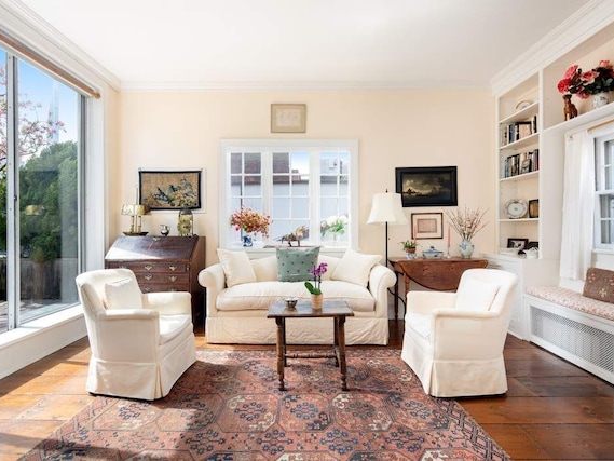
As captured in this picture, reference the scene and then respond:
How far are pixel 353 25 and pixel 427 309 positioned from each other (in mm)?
2489

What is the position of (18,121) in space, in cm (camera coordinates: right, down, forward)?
(-244, -92, 301)

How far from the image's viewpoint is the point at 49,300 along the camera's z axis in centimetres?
345

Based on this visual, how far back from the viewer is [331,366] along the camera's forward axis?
2903 mm

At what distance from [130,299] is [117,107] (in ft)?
9.15

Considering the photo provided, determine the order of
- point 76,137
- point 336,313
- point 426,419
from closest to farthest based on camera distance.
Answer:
1. point 426,419
2. point 336,313
3. point 76,137

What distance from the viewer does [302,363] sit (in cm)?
298

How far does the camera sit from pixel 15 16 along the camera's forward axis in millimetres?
2843

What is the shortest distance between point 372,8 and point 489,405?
9.85ft

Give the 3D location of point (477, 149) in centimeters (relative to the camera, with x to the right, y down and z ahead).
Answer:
(210, -100, 447)

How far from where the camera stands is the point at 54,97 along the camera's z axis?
3.48 meters

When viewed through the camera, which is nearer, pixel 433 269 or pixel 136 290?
pixel 136 290

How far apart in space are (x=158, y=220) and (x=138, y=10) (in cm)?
229

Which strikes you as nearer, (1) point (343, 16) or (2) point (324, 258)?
(1) point (343, 16)

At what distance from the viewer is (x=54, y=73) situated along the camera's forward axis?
3325mm

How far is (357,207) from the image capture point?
4404 millimetres

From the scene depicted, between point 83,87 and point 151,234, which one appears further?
point 151,234

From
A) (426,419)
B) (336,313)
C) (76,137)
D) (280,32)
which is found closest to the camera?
(426,419)

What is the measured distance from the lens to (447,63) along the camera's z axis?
154 inches

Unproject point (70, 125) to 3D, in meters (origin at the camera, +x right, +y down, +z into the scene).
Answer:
(-2.48, -1.10, 3.74)

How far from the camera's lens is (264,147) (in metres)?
4.41

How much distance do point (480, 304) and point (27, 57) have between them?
4111 millimetres

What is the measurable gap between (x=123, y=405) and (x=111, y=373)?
227 mm
